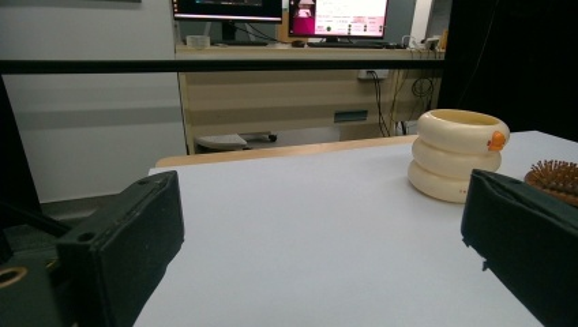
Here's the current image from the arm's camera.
distance the cup at (457, 154) to point (34, 78): 147.8 cm
distance point (372, 254) to point (66, 21): 142.1 cm
distance point (87, 199) to point (526, 165): 163.7 cm
